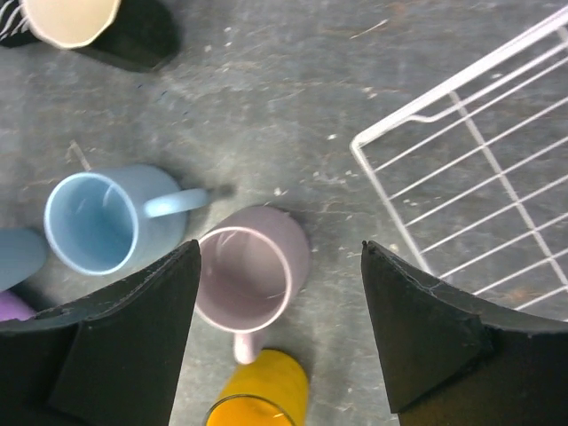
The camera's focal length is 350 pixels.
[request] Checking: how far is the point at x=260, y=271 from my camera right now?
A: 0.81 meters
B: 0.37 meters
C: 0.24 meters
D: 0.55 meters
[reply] B
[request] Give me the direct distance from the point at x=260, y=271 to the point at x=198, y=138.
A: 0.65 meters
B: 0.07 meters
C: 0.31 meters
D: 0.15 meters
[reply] D
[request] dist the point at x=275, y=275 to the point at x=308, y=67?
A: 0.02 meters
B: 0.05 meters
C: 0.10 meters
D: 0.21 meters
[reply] D
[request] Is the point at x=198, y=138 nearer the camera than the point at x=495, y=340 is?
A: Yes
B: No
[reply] B
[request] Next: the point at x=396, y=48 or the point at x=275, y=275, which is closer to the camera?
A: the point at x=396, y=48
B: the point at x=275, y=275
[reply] A
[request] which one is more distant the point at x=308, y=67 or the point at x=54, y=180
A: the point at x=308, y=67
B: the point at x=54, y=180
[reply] B
